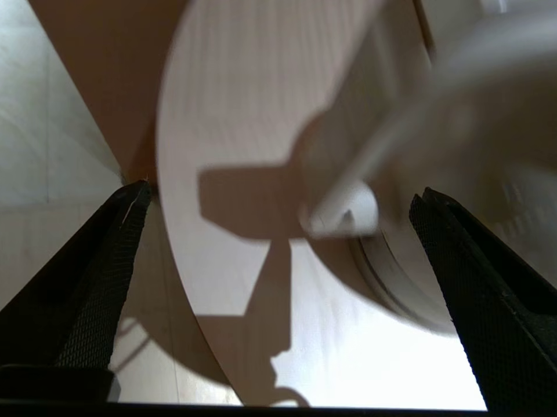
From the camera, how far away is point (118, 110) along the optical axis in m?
0.719

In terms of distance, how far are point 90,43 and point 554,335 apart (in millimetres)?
617

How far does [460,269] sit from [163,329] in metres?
1.022

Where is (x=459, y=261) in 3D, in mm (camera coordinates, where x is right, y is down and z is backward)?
(49, 14, -105)

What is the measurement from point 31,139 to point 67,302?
134.0 cm

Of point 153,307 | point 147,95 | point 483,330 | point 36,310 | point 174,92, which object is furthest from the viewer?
point 153,307

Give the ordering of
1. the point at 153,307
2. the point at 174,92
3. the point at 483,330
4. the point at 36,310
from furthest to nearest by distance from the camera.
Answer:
the point at 153,307
the point at 174,92
the point at 483,330
the point at 36,310

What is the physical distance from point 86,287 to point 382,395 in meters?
0.188

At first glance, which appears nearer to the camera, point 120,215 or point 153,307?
point 120,215

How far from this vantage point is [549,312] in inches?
3.44

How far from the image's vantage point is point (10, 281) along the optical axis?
3.331 ft

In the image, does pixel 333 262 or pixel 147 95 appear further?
pixel 147 95

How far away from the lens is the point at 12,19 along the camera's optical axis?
4.212ft

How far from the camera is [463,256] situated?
0.104 m

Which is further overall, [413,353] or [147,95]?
[147,95]

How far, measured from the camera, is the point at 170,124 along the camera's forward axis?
10.12 inches

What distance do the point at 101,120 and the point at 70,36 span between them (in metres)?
0.259

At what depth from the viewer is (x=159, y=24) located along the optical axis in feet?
1.668

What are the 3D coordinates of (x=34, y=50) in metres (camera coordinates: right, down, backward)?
(-0.855, -0.555, -1.264)

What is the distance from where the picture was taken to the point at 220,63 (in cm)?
27.9

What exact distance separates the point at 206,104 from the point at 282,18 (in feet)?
0.339

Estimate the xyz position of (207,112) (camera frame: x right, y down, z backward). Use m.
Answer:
(-0.051, -0.068, -0.265)

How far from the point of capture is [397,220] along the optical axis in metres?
0.183
